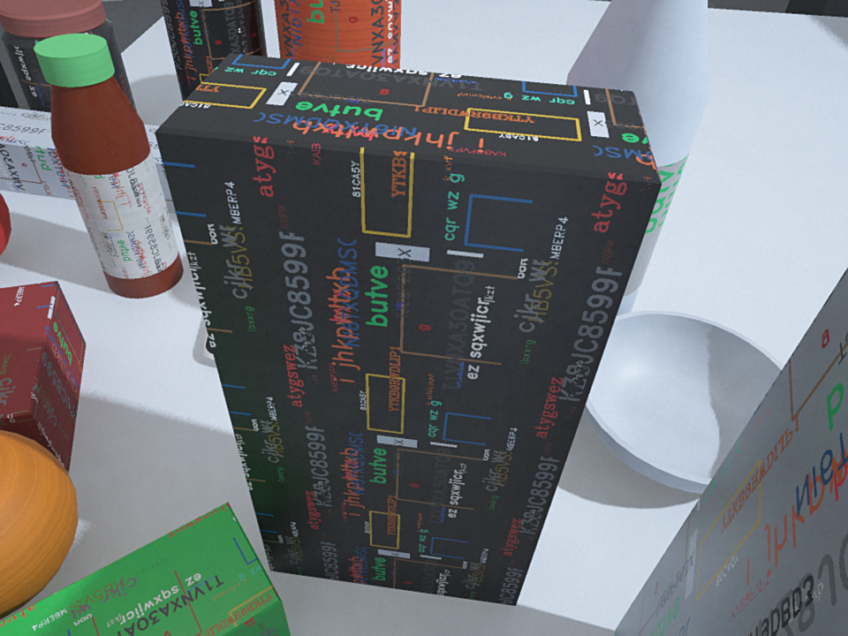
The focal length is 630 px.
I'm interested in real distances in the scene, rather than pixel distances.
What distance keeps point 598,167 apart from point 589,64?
0.16 metres

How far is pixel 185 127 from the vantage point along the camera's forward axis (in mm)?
121

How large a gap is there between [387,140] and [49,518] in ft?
0.61

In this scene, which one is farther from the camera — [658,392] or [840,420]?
[658,392]

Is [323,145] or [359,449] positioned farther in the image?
[359,449]

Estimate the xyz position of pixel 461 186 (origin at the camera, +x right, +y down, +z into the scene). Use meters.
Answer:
(0.007, -0.025, 0.121)

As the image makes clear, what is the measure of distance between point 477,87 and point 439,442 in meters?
0.10

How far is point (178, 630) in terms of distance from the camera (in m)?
0.20

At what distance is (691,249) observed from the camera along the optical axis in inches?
16.59

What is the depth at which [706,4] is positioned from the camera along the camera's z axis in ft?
0.79

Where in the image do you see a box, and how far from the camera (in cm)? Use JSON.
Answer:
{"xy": [405, 302], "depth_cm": 14.3}

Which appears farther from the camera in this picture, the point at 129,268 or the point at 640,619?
the point at 129,268

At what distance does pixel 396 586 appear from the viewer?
0.795 ft

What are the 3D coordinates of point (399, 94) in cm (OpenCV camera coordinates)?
(-0.5, -4.9, 13.7)

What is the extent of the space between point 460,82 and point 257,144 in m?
0.05

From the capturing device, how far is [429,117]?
0.13m

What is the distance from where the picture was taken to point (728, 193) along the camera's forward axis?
47.7 centimetres

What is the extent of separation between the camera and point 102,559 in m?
0.25

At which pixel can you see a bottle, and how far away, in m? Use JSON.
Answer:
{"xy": [109, 167], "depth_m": 0.306}
